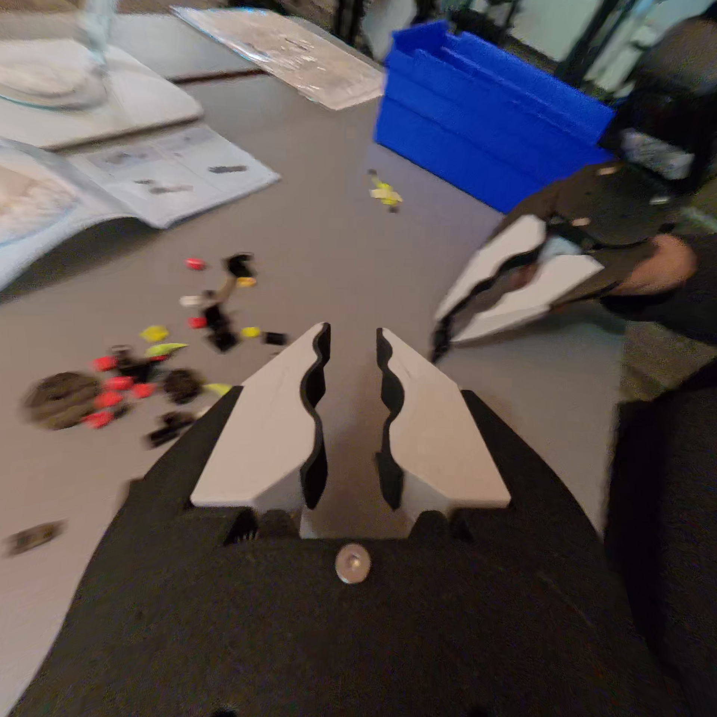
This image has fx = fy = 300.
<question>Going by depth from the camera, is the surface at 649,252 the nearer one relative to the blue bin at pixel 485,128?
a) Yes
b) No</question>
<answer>a</answer>
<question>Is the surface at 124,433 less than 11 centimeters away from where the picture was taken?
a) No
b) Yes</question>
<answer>a</answer>
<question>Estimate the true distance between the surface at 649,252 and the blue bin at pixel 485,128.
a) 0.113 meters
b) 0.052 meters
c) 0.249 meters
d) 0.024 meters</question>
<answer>c</answer>
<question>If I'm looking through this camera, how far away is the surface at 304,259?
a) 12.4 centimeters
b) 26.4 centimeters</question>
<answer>b</answer>
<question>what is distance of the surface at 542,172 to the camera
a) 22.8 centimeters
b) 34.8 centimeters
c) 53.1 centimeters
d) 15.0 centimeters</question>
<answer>b</answer>
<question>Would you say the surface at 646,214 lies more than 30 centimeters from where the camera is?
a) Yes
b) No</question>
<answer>b</answer>
